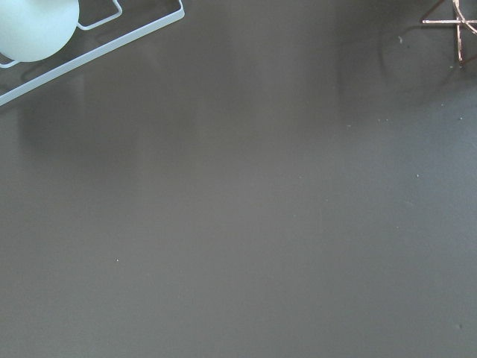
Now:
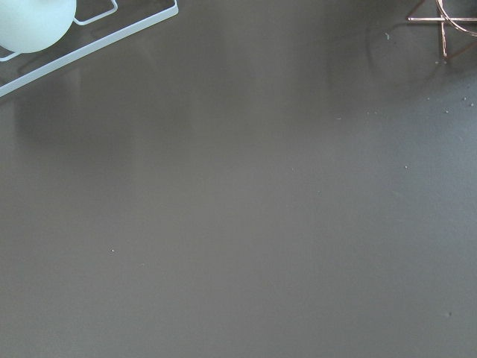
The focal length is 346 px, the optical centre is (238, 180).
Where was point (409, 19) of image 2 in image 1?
[424, 21]
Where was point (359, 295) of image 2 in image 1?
[368, 306]
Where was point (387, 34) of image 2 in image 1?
[400, 38]
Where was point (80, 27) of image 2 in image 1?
[85, 32]
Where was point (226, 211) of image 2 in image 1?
[233, 220]
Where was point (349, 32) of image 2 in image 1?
[361, 35]
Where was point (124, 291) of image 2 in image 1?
[129, 300]
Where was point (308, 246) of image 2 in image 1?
[316, 256]
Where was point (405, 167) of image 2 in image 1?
[417, 175]
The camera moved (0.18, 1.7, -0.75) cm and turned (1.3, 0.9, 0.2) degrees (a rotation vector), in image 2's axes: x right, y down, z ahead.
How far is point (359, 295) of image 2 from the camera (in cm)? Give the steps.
Same point in image 1: (368, 306)
Lens distortion: small
With the camera's turn undone = (368, 306) rotated by (-1.3, -0.9, -0.2) degrees = (363, 314)
Shift in y = 314 - 295 = 19 px
Pixels from centre = 314 - 180 = 134 px
Depth = (focal length · move down - pixels from centre · move ahead) / shift = (346 · 1.7 - 134 · (-0.75)) / 19 = (588.2 - (-100.5)) / 19 = 688.7 / 19 = 36.2 cm
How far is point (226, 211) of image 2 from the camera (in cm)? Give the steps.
Same point in image 1: (233, 220)
Lens distortion: small
With the camera's turn undone = (233, 220) rotated by (-1.3, -0.9, -0.2) degrees = (228, 228)
Shift in y = 228 - 211 = 17 px
Pixels from centre = 228 - 180 = 48 px
Depth = (focal length · move down - pixels from centre · move ahead) / shift = (346 · 1.7 - 48 · (-0.75)) / 17 = (588.2 - (-36)) / 17 = 624.2 / 17 = 36.7 cm
